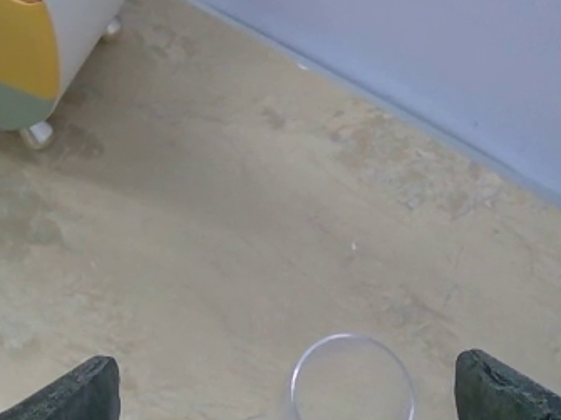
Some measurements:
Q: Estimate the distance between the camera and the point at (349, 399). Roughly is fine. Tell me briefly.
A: The point at (349, 399) is at a depth of 0.47m.
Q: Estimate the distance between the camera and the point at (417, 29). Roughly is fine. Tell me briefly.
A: The point at (417, 29) is at a depth of 0.58m.
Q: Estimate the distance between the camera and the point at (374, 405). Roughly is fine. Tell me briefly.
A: The point at (374, 405) is at a depth of 0.48m.
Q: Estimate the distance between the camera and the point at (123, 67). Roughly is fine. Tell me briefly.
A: The point at (123, 67) is at a depth of 0.59m.
